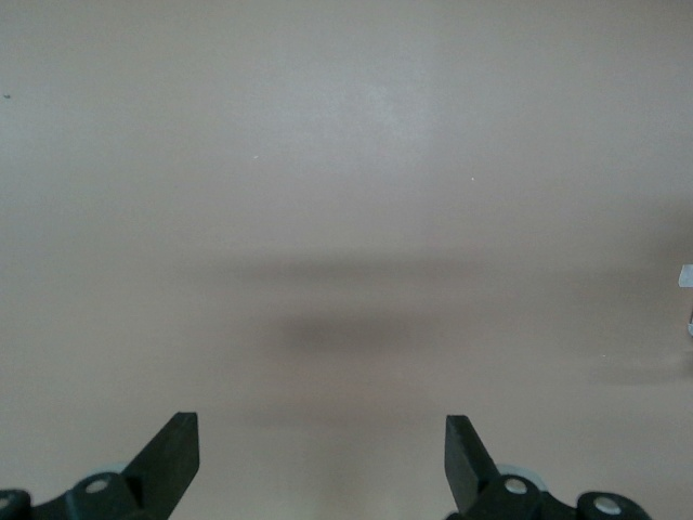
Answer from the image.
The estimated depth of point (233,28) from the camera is 48.5 centimeters.
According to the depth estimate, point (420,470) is 62.0 centimeters from the camera.
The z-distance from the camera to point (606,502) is 9.6 centimeters.
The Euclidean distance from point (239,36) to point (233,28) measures 1.1 centimeters.
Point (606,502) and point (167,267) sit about 54.7 centimeters from each other.
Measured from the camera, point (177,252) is 54.7 centimeters away.
